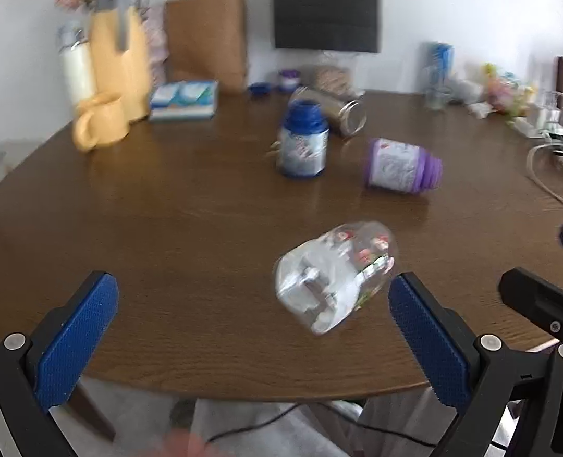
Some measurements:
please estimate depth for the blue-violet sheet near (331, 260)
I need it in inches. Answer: I can't see the blue-violet sheet here.
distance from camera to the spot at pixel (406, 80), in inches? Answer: The depth is 31.8 inches.
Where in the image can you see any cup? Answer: (335, 276)
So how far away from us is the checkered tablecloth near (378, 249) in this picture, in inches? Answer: I'd need a view that shows the checkered tablecloth, and this one doesn't.
